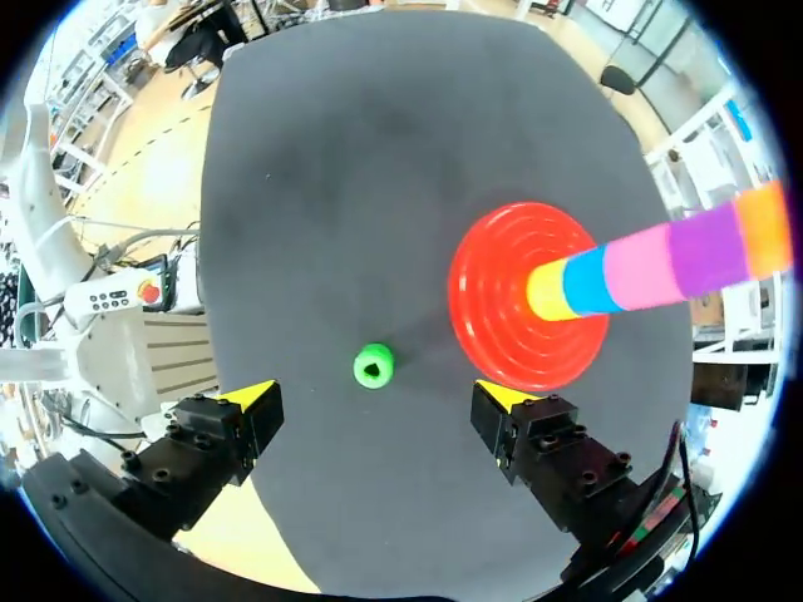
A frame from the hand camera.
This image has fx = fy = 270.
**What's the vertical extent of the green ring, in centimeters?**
5.4 centimetres.

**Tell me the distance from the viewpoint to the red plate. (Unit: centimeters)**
19.0 centimetres.

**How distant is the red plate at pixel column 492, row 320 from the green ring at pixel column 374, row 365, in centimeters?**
9.5 centimetres.

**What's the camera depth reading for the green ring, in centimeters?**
16.9 centimetres.

